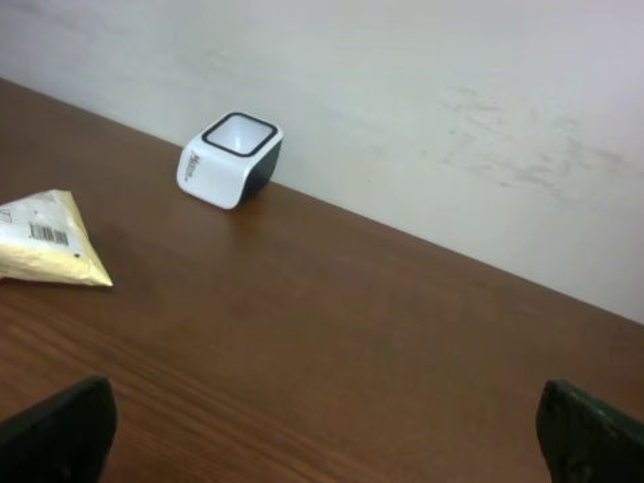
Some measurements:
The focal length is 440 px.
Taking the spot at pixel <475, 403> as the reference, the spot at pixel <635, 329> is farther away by 0.21 m.
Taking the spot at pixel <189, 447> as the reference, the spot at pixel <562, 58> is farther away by 0.24 m.
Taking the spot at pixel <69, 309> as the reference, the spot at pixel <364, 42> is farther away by 0.22 m.
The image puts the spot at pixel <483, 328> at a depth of 0.47 m.
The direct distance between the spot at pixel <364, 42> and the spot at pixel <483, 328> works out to 0.38 m.
